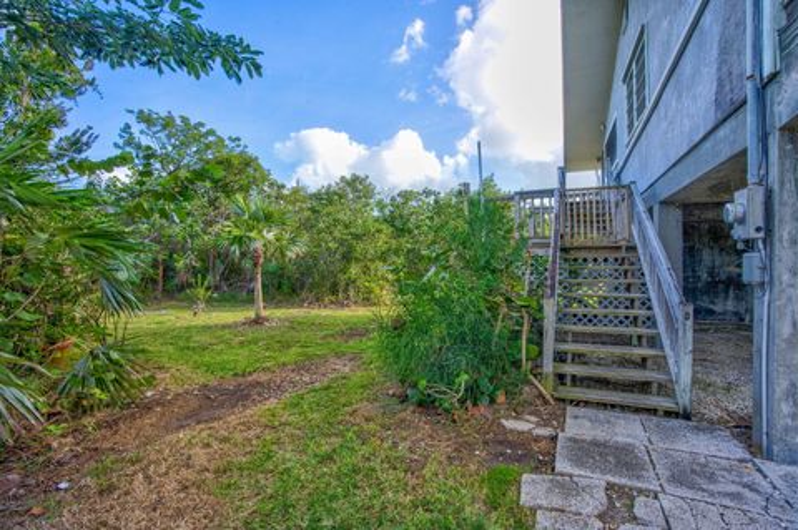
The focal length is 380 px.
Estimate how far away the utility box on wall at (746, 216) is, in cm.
250.7
